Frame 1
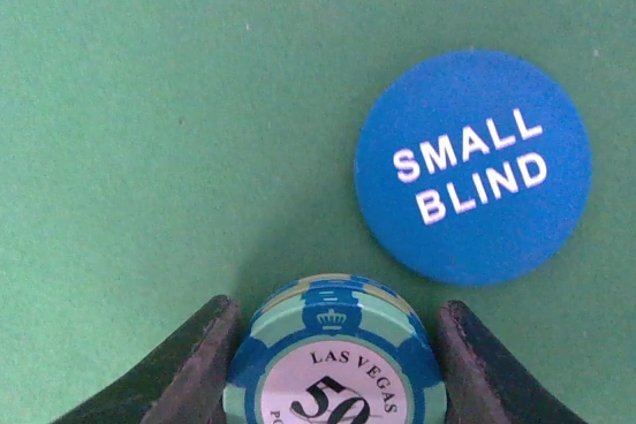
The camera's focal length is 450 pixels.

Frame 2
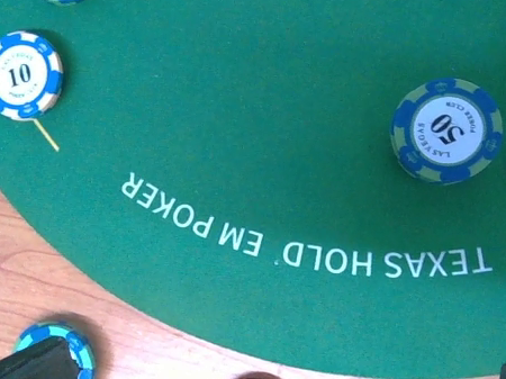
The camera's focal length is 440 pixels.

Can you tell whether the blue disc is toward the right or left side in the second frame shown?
Right.
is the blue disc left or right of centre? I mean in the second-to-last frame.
Right.
